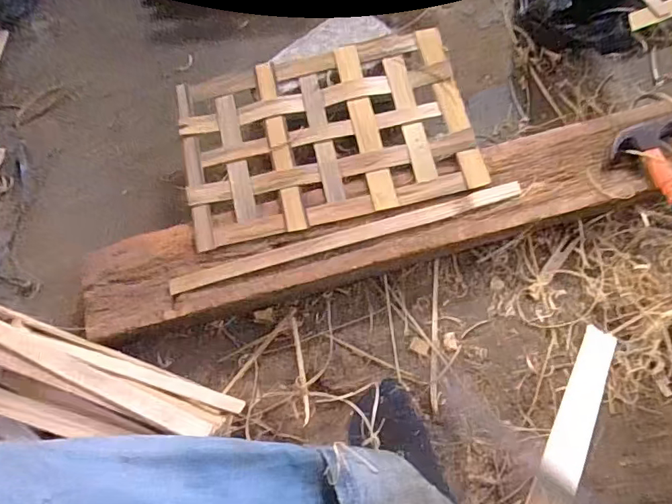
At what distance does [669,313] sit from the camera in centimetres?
52.9

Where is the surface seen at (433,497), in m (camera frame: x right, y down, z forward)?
(0.085, 0.215, 0.419)

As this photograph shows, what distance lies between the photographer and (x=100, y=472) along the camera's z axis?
1.040 feet

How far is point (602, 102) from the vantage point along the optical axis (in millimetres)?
644

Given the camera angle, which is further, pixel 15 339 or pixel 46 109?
pixel 46 109

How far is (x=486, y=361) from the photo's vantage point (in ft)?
1.793

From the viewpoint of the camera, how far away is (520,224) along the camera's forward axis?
55.1cm

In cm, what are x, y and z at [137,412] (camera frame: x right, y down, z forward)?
(-19.0, 15.4, 47.4)

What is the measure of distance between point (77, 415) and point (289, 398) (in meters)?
0.210

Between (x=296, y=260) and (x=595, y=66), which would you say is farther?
(x=595, y=66)

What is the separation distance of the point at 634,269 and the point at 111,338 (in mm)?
609

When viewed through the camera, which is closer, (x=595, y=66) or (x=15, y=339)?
(x=15, y=339)

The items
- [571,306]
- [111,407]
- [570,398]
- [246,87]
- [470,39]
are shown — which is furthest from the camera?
[470,39]

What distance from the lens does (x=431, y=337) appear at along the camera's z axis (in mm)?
559

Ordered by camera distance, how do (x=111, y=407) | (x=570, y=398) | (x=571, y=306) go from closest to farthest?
(x=570, y=398) → (x=111, y=407) → (x=571, y=306)

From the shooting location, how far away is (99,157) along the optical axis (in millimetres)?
679

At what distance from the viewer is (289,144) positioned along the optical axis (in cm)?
59.2

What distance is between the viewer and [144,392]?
0.500 meters

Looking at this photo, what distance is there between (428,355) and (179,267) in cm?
30.3

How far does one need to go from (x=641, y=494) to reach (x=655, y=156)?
37.5 cm

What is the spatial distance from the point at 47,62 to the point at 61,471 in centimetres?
67.5

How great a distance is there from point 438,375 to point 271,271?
0.225 m

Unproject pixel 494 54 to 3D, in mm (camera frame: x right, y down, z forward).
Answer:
(229, -284, 685)
